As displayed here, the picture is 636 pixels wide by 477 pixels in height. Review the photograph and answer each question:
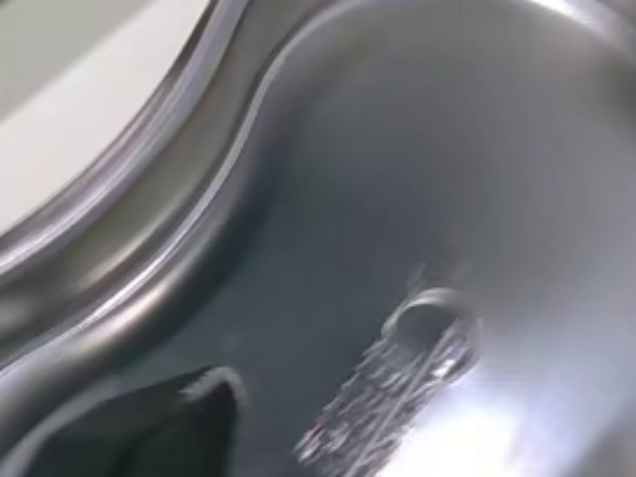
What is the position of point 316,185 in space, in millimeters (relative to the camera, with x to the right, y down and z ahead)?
(0, -9, 162)

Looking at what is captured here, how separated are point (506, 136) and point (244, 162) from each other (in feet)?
0.153

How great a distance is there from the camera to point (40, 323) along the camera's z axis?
14.4 centimetres

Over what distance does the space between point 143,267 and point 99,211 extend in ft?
0.064

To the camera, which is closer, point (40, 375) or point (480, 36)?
point (40, 375)

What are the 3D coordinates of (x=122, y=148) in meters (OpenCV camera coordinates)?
(-0.028, -0.013, 0.141)

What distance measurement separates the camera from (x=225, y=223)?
0.160 m

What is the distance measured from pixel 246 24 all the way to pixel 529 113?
0.173ft

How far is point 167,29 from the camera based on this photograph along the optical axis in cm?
17.3

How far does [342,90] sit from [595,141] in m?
0.047

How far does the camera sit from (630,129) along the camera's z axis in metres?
0.163

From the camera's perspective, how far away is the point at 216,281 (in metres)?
0.156

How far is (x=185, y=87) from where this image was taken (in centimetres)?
14.4

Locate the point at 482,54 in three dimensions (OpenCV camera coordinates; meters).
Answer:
(0.030, -0.033, 0.169)

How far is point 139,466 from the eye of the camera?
0.074 m

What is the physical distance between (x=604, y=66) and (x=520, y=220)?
0.032 metres

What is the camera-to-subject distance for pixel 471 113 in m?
0.167

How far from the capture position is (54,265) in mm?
136

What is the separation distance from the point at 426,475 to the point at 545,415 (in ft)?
0.076
